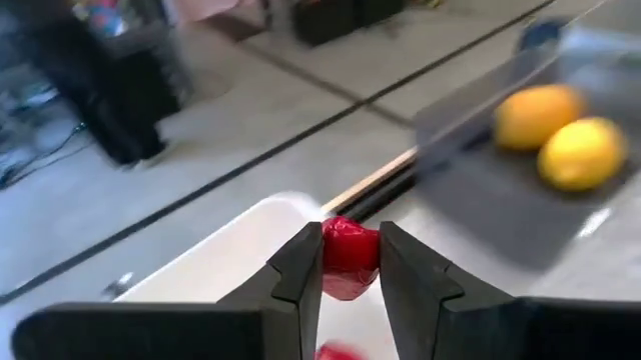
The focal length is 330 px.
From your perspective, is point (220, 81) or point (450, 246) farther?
point (220, 81)

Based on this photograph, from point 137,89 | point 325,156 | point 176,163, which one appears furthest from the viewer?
point 137,89

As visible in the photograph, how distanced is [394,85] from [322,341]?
2.225 m

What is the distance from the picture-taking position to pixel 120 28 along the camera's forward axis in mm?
2363

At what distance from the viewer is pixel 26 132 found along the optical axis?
237.1 cm

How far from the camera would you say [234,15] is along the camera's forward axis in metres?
4.167

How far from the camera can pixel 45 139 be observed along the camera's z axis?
7.982ft

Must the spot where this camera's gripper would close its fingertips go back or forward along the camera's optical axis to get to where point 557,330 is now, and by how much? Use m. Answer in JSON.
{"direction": "back", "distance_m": 0.074}

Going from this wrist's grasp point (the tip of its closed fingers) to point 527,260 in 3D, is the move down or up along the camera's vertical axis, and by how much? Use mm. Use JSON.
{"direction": "down", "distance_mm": 38}

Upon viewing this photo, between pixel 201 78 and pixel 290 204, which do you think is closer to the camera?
pixel 290 204

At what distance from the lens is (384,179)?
1.018 feet

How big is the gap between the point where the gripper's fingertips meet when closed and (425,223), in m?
0.189

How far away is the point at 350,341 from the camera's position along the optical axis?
215 mm

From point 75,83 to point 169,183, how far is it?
0.684 m

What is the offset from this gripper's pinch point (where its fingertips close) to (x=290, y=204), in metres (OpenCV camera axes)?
(-0.031, -0.005, 0.101)

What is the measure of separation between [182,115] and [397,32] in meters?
1.990

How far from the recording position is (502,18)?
278.8 cm

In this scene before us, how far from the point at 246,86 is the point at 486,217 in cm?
261.6

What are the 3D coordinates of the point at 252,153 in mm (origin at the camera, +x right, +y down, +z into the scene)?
(-413, -174, 1923)

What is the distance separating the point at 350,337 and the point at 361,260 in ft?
0.468

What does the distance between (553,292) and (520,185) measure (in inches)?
4.20

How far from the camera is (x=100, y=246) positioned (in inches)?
61.87

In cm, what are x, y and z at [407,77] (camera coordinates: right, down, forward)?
(59.9, -74.7, 229.3)

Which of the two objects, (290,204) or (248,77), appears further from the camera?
(248,77)

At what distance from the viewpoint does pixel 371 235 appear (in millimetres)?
101

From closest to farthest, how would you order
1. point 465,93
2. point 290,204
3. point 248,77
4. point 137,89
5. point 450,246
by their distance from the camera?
1. point 290,204
2. point 450,246
3. point 465,93
4. point 137,89
5. point 248,77

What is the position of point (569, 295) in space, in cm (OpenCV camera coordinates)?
(16.7, 7.6, 21.7)
